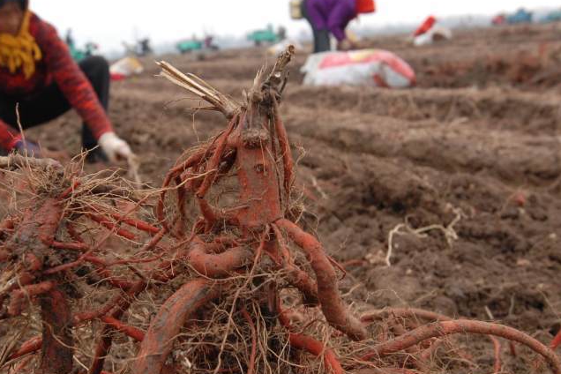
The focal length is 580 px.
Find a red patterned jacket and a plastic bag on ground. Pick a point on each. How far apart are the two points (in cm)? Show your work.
Red patterned jacket: pixel (17, 82), depth ≈ 235.5 cm
Plastic bag on ground: pixel (358, 69), depth ≈ 433.9 cm
Gap across the image ≈ 187.9 cm
Depth gap = 433.9 - 235.5 = 198.4 cm
Straight-line distance = sqrt(gap across the image^2 + depth gap^2) = sqrt(187.9^2 + 198.4^2) = 273.3 cm
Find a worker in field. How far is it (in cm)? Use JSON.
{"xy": [25, 71], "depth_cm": 231.7}
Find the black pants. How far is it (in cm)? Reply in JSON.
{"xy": [49, 100], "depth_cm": 254.6}
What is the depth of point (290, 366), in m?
1.076
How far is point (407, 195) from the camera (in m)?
1.999
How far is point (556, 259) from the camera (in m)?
1.725
